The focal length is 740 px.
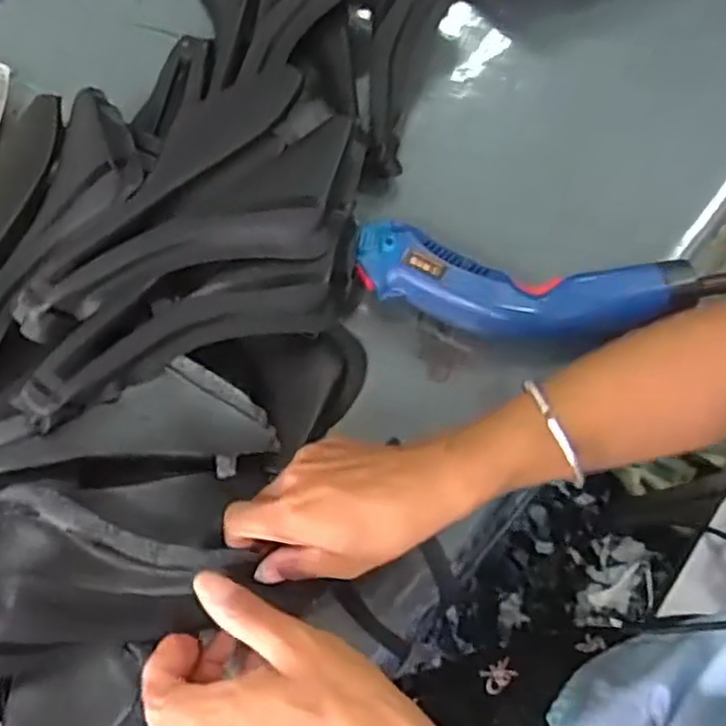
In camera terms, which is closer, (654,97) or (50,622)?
(50,622)

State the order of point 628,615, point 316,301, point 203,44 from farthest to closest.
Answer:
point 628,615, point 203,44, point 316,301

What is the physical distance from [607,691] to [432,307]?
0.966 ft

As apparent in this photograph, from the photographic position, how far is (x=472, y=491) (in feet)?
1.205

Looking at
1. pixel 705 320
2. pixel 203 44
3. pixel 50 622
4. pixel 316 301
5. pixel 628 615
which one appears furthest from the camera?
pixel 628 615

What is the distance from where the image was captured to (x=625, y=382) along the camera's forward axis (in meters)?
0.376

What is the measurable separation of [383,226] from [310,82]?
0.161m

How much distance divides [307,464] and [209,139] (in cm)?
23.6

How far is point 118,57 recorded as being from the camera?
1.968 ft

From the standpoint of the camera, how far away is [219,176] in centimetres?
48.0

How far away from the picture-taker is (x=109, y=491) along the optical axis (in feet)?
1.301

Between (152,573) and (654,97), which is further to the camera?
(654,97)

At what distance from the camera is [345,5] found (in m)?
0.554

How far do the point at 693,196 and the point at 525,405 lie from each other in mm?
878

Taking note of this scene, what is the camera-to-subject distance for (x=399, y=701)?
1.121 feet

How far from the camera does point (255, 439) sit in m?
0.453

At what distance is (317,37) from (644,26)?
0.545 m

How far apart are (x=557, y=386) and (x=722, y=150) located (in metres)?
0.867

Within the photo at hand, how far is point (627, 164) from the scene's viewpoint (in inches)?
40.85

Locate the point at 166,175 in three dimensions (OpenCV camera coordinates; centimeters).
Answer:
(-12.6, -12.1, 47.4)

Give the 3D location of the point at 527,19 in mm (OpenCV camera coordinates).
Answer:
(146, -304, 652)

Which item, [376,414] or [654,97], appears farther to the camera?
[654,97]

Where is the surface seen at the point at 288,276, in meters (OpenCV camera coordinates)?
(-0.047, -0.054, 0.464)
